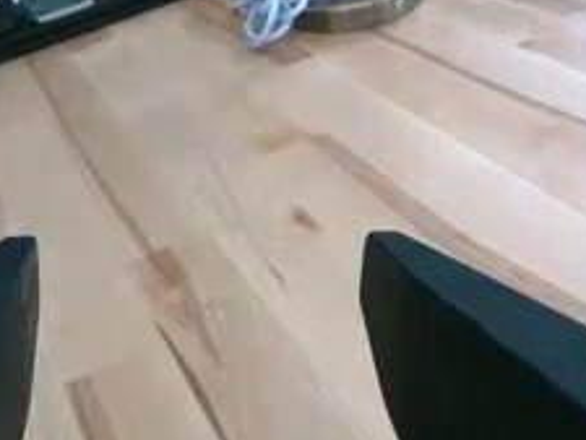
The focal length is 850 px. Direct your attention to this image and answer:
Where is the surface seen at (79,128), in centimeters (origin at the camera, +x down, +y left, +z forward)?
(-5.8, 13.8, 53.4)

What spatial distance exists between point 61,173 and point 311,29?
0.216m

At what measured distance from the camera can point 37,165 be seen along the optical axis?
1.645 feet

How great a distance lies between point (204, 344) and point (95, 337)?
49 millimetres

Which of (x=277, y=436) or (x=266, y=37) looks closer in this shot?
(x=277, y=436)

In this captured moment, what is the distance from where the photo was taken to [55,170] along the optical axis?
1.608 feet

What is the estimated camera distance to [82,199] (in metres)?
0.457

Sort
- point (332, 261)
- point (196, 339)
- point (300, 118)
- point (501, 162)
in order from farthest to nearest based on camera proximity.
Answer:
point (300, 118) → point (501, 162) → point (332, 261) → point (196, 339)

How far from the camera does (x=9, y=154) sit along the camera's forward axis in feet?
1.702

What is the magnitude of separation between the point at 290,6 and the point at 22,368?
52.7 centimetres

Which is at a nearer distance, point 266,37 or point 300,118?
point 300,118

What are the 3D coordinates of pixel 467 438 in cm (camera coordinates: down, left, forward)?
(2.0, -1.6, 8.7)

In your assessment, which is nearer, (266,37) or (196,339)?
(196,339)

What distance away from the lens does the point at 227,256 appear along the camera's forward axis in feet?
1.280

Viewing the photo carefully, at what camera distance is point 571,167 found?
40.4 centimetres

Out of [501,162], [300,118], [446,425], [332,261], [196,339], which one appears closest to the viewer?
[446,425]

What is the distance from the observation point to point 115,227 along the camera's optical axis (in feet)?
1.395

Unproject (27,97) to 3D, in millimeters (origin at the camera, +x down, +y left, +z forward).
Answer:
(-89, 193, 595)

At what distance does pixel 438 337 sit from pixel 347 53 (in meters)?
0.481

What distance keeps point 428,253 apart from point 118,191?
370 mm

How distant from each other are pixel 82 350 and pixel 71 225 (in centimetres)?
10.3

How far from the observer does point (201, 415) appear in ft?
1.020

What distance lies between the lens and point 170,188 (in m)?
0.449
